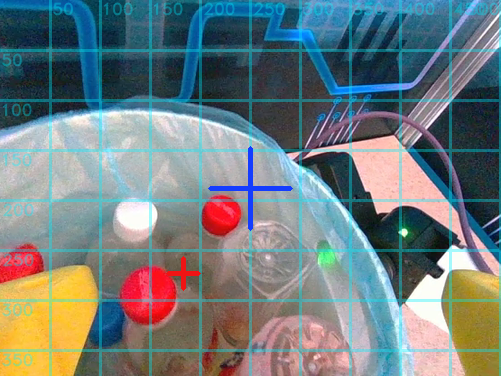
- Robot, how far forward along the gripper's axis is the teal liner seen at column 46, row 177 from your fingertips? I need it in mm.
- Along where the gripper points, the separation between its tips and the teal liner seen at column 46, row 177 is 116 mm.
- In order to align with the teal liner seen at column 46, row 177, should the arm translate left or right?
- The teal liner seen at column 46, row 177 lies to the gripper's left.
